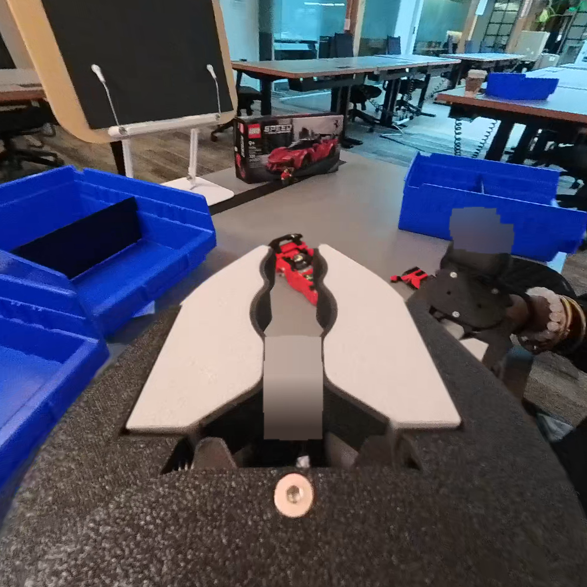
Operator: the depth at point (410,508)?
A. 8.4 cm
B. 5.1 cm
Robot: B
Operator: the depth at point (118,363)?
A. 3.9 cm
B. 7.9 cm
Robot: B
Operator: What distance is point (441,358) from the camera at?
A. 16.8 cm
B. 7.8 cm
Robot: B
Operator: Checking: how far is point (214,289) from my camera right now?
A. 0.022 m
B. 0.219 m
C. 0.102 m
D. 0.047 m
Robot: C
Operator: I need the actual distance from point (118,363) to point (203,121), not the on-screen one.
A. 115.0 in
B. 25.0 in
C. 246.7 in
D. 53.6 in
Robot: B
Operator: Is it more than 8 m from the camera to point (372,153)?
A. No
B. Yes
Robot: A
